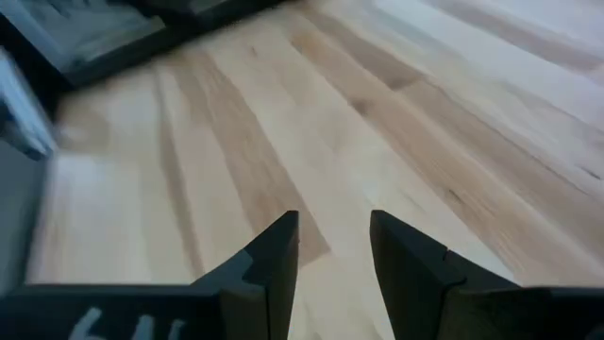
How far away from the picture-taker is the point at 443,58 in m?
0.32

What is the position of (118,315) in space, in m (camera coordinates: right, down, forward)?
(-0.022, 0.017, 0.035)

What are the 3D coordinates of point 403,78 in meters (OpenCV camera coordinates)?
(0.101, -0.095, 0.315)

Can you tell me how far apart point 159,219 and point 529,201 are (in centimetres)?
29.1

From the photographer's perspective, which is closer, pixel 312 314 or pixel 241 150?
pixel 312 314

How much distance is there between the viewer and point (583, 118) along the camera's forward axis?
0.24 meters

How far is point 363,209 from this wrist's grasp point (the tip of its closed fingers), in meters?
0.13

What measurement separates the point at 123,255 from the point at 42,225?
118 mm

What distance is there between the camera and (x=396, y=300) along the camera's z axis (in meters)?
0.08

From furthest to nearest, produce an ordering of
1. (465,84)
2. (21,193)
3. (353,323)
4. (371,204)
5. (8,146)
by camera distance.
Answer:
(8,146) > (21,193) > (465,84) > (371,204) > (353,323)

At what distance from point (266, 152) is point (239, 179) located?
0.123 ft

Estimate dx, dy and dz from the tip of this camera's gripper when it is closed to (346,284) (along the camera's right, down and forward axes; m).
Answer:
(0.016, 0.055, 0.090)

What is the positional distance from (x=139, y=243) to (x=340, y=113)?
21.7 cm

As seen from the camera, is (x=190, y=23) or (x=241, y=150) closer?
(x=241, y=150)

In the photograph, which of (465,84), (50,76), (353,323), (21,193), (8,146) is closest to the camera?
(353,323)

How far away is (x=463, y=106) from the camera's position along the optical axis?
0.893ft

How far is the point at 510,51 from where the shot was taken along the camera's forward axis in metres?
0.30

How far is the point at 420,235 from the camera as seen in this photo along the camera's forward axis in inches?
3.24

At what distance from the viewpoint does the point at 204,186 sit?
0.28 meters

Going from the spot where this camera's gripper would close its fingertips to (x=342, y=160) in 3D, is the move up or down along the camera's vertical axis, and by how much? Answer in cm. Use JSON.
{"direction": "up", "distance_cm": 2.8}

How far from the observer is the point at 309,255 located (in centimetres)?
21.8

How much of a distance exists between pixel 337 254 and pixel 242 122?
0.609 ft

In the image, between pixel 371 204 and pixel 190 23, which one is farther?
pixel 190 23

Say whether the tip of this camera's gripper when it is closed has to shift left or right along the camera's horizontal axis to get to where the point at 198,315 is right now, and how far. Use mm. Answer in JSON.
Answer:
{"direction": "left", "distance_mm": 23}

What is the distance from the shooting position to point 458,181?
0.23 m

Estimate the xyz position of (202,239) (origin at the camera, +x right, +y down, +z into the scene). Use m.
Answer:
(-0.084, 0.055, 0.248)

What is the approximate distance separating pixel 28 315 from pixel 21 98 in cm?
48.6
